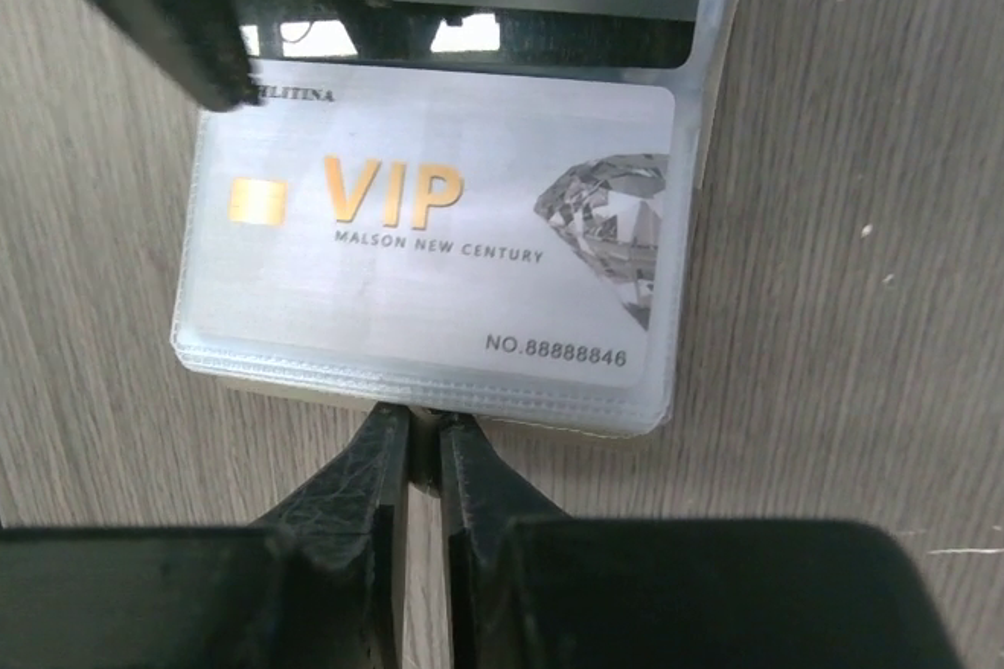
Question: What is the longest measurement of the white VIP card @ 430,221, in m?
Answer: 0.088 meters

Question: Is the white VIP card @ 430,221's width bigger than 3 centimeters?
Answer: yes

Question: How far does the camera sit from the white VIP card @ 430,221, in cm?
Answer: 12.1 centimeters

